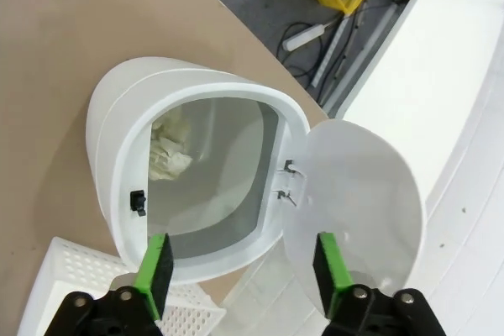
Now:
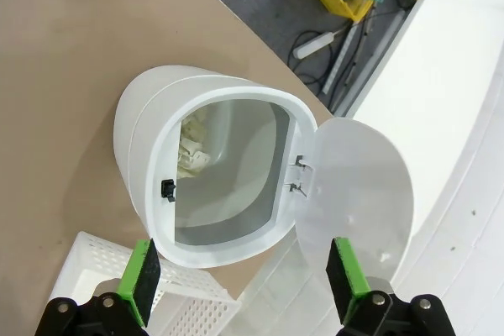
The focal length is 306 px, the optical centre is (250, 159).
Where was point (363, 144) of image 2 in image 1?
[363, 152]
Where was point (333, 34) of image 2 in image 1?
[323, 27]
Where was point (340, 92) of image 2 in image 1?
[329, 86]
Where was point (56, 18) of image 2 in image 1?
[25, 7]
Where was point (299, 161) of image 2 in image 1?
[288, 166]
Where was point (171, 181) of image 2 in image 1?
[141, 192]
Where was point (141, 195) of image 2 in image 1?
[108, 208]
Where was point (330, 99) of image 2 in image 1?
[319, 92]
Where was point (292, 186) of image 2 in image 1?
[280, 193]
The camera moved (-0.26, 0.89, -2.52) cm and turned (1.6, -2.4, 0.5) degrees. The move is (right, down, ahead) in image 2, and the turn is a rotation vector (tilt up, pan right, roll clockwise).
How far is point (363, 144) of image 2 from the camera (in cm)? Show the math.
Match in image 1: (363, 152)
Lens distortion: too large to triangulate
Estimated depth ≈ 16.8 cm
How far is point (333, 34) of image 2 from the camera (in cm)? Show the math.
Match in image 1: (323, 27)
Lens distortion: too large to triangulate
Estimated depth ≈ 146.2 cm
